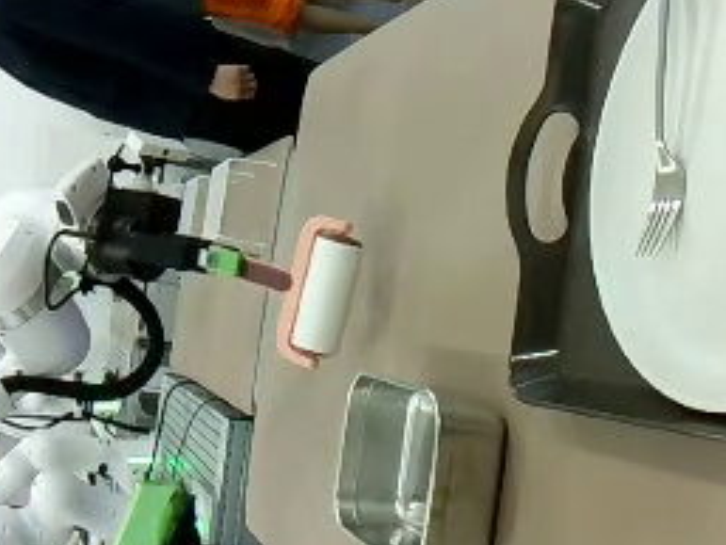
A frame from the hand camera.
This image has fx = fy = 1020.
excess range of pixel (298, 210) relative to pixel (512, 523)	24 inches
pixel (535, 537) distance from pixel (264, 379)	27 inches
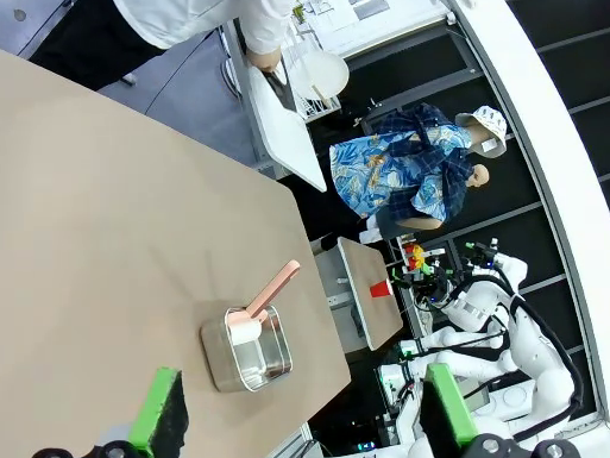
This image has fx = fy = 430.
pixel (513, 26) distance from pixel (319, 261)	143 inches
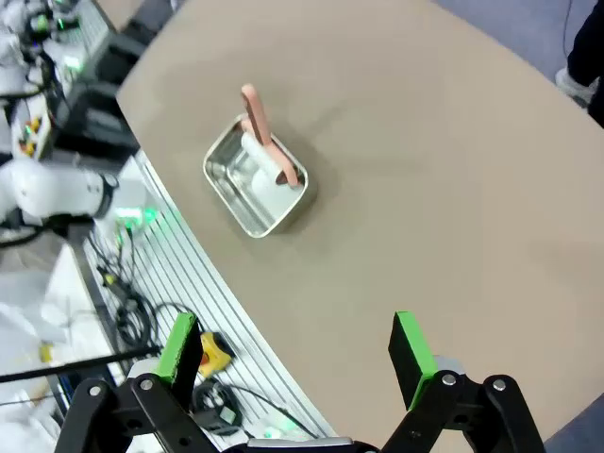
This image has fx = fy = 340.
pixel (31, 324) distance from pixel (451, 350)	58 inches
